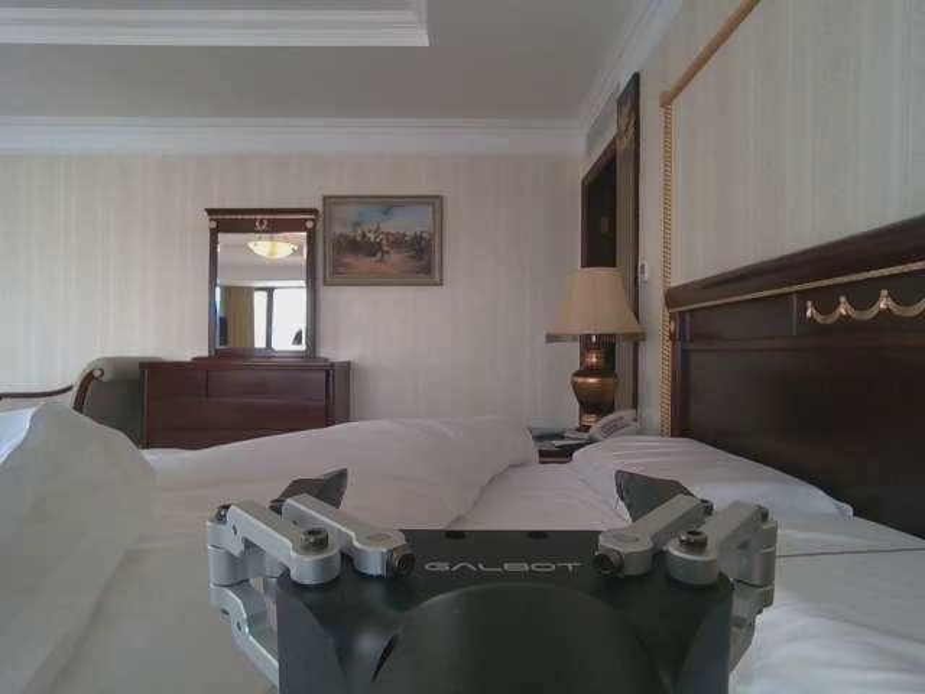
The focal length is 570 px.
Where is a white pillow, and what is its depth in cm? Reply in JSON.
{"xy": [75, 480], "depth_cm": 53.7}
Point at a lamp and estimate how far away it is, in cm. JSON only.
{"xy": [596, 314], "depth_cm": 239.8}
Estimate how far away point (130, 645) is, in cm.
49.7
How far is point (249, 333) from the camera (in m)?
3.772
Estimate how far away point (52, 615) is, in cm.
45.3
